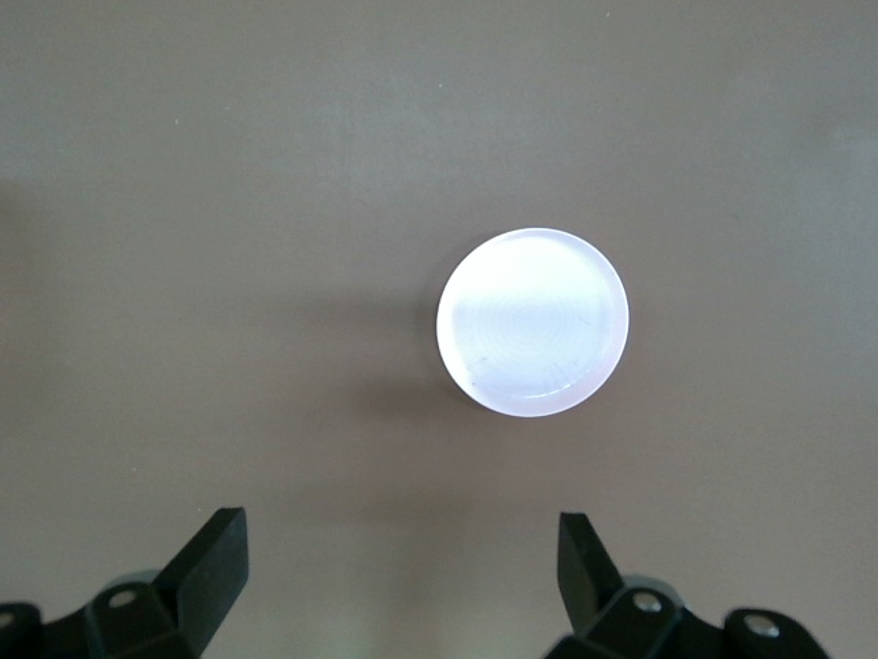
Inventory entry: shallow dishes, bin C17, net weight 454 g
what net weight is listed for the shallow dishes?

The listed net weight is 454 g.

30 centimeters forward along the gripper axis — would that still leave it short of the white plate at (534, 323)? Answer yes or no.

Yes

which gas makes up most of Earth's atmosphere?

nitrogen

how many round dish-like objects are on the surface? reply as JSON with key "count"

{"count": 1}

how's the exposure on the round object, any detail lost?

It's overexposed, with the upper part nearly blown out to pure white.

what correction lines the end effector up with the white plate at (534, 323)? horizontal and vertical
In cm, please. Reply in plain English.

Lining the jaws up with the white plate at (534, 323) requires a translation of 10.4 centimeters to the right and 2.6 centimeters up.

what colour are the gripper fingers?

black

